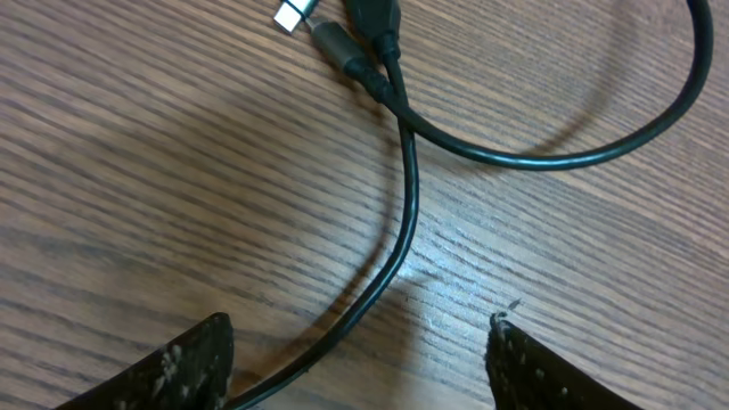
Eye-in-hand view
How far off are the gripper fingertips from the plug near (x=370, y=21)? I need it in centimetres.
About 10.4 centimetres
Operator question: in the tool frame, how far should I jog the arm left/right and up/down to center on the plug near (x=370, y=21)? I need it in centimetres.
Right: 0.2 centimetres, up: 7.3 centimetres
